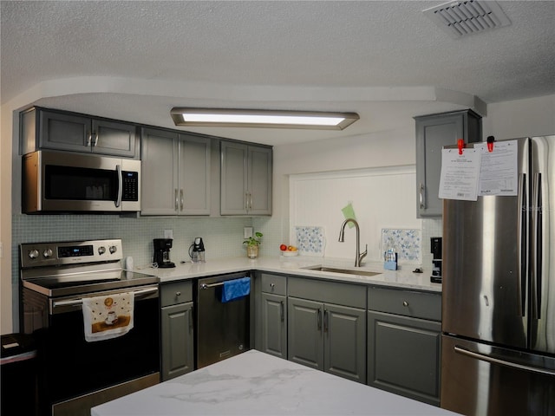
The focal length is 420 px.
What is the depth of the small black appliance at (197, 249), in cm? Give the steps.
Edges: (197, 237), (197, 262)
Physical size ≈ 24.8 cm
Size in pixels = 262 − 237 = 25 px
Depth = focal length × physical size / size in pixels = 420 × 24.8 / 25 = 416.6 cm
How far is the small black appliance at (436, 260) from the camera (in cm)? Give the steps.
Edges: (436, 236), (436, 283)
Physical size ≈ 32.5 cm
Size in pixels = 283 − 236 = 47 px
Depth = focal length × physical size / size in pixels = 420 × 32.5 / 47 = 290.4 cm
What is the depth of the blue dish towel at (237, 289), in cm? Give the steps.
Edges: (221, 293), (250, 287)
Physical size ≈ 24.9 cm
Size in pixels = √((250 − 221)² + (293 − 287)²) = 30 px
Depth = focal length × physical size / size in pixels = 420 × 24.9 / 30 = 348.6 cm
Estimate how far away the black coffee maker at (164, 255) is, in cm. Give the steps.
Edges: (164, 238), (164, 268)
Physical size ≈ 26.4 cm
Size in pixels = 268 − 238 = 30 px
Depth = focal length × physical size / size in pixels = 420 × 26.4 / 30 = 369.6 cm
